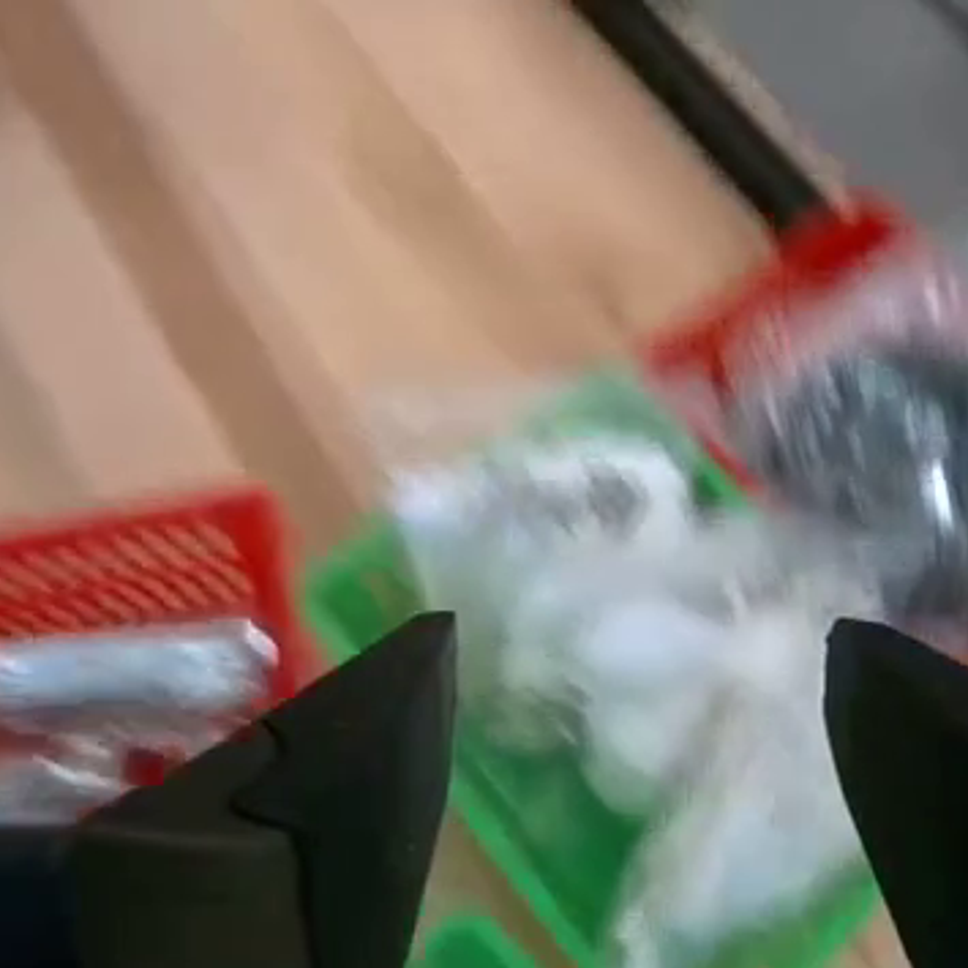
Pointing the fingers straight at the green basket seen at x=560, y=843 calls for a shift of 1.0 cm to the left and 9.8 cm down.
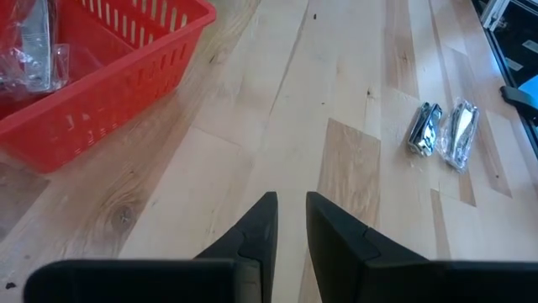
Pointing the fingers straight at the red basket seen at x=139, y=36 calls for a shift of 9.3 cm to the left and 6.7 cm up.
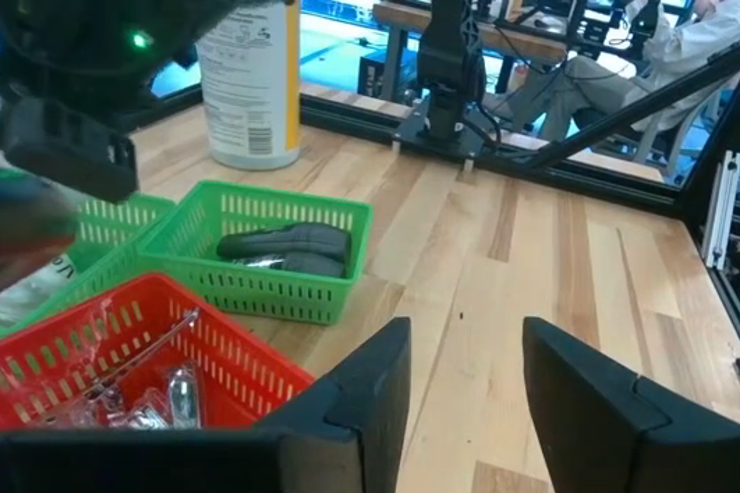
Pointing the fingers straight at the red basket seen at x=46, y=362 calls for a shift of 22.5 cm to the left and 8.6 cm down.
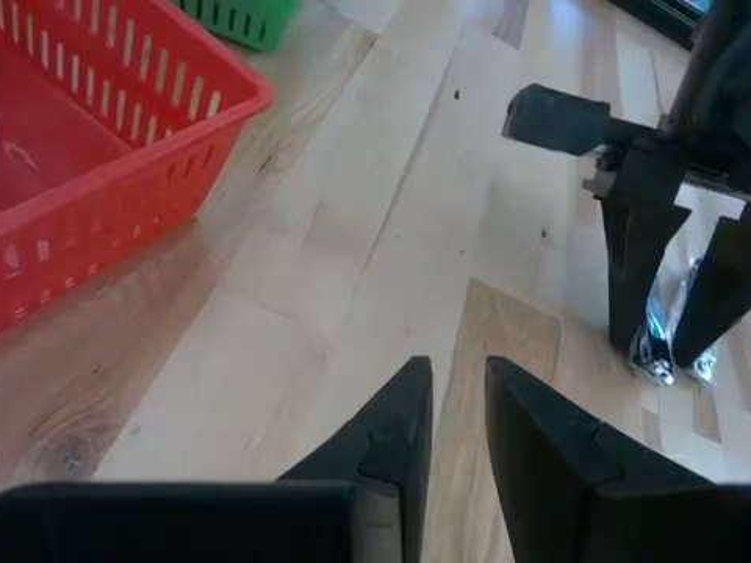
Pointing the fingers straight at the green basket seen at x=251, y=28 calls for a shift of 8.8 cm to the left and 8.8 cm up.
